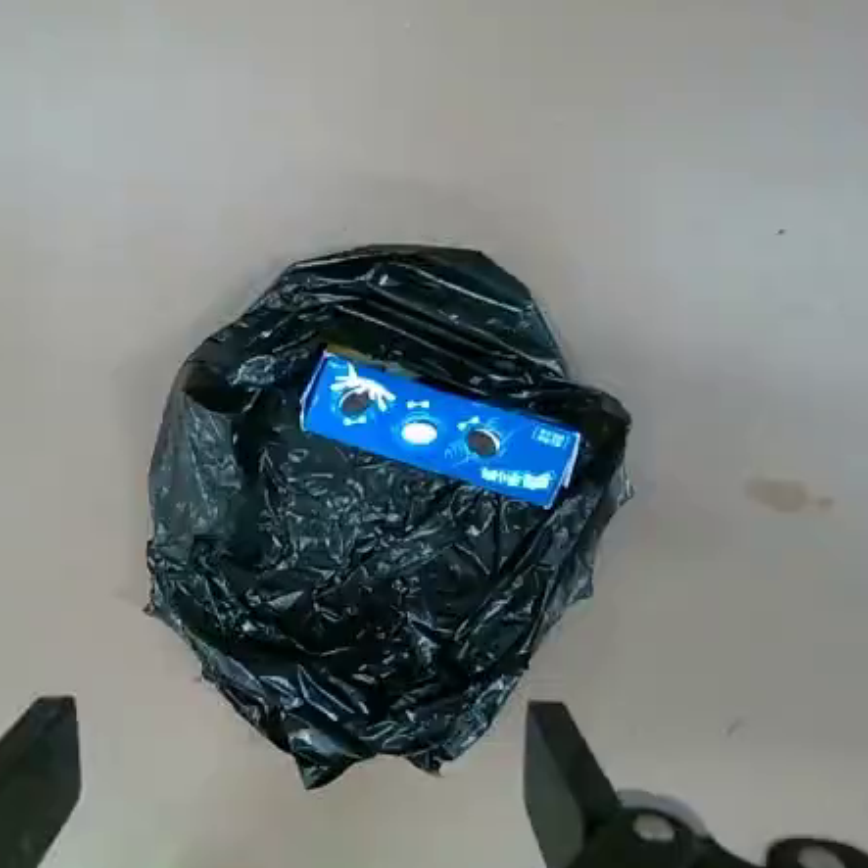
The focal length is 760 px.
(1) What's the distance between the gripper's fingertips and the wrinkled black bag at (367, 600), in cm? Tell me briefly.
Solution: roughly 43.1 cm
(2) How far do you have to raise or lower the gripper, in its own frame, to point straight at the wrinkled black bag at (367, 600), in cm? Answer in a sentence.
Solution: Go 10.6 cm down.
